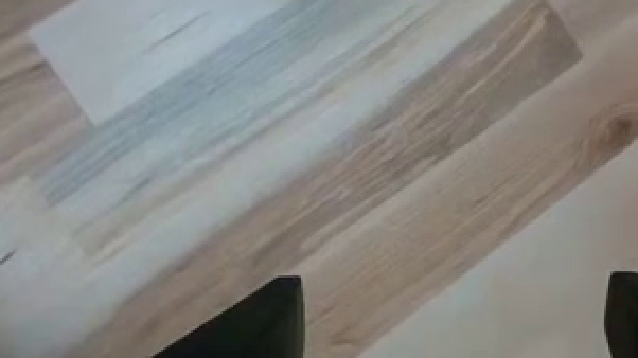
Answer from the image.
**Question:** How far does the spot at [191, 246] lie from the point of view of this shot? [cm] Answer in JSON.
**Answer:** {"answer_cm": 27.3}

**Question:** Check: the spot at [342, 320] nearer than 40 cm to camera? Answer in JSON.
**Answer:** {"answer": true}

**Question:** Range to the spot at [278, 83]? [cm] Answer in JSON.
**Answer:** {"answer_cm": 28.0}

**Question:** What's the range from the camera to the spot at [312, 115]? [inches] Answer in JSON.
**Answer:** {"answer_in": 11.0}

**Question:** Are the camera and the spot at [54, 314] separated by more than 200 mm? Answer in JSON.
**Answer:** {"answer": true}

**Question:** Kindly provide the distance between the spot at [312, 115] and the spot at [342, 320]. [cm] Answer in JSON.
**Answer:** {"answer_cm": 8.4}

